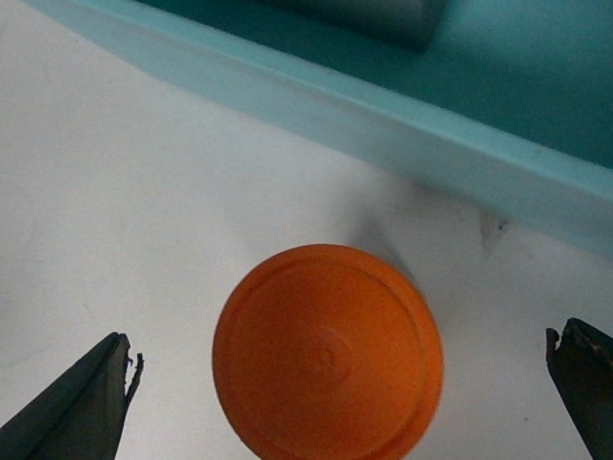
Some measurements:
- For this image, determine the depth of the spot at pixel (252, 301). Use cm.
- That's 10.7 cm.
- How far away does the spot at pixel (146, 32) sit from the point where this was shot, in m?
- 0.100 m or so.
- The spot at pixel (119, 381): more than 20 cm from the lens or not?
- No
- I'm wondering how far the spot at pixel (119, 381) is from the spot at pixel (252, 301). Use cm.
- Around 2.9 cm, point to point.
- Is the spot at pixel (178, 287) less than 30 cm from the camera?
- Yes
